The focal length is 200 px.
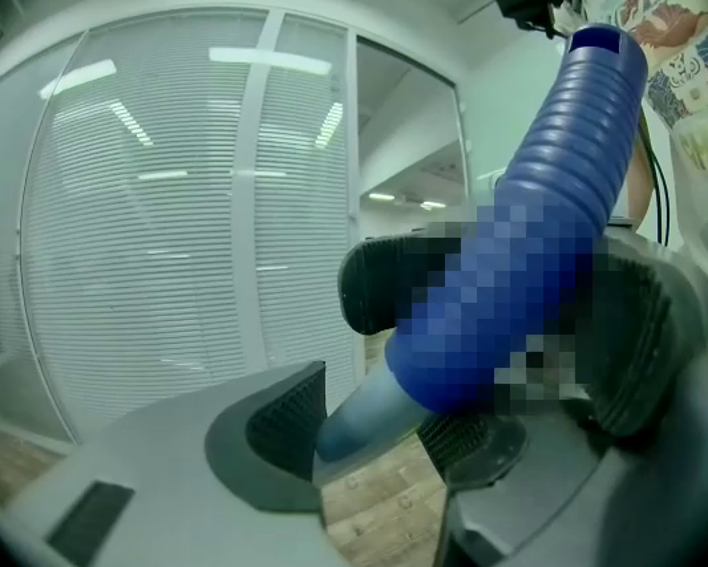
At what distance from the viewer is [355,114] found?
2.615ft

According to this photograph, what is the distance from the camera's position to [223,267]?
2.257 ft

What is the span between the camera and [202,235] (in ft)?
2.10

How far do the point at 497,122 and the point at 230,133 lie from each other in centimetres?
151.3

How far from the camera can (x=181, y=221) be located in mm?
600

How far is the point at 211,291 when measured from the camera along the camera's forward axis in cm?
67.8

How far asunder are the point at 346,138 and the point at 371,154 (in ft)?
9.92

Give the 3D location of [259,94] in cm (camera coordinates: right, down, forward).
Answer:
(-42.4, -79.8, 61.4)

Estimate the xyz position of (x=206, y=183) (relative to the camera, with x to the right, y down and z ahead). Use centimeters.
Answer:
(-56.4, -36.3, 61.6)

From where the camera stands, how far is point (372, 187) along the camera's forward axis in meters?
3.46

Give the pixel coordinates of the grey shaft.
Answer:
(357, 416)

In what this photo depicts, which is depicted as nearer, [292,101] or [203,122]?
[203,122]

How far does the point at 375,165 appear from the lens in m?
3.22

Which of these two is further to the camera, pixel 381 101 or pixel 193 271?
pixel 381 101

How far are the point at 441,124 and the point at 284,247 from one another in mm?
2256

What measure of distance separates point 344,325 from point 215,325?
1.768 feet

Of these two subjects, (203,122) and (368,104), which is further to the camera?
(368,104)

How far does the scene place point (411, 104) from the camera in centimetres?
205.2
